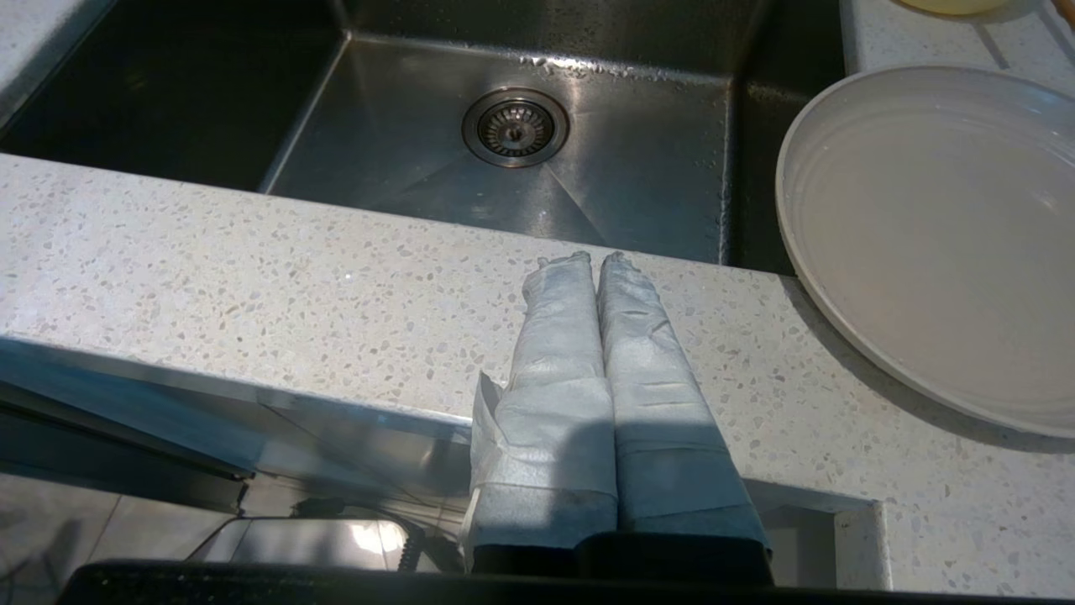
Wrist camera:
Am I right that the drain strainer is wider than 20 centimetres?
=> Nope.
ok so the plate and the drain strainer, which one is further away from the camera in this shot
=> The drain strainer.
